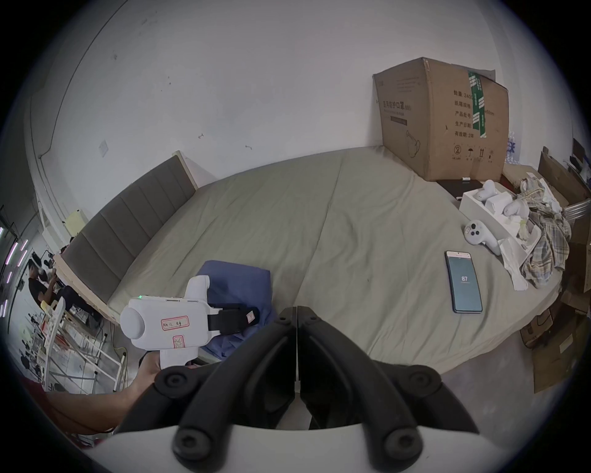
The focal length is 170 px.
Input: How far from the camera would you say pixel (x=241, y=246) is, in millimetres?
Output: Approximately 521 millimetres
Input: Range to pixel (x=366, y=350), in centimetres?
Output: Approximately 23.5 centimetres
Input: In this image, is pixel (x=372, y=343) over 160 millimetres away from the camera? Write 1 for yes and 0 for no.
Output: 1
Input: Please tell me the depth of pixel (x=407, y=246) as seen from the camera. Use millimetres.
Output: Approximately 365 millimetres
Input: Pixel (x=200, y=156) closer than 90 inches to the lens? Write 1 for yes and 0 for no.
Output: 1
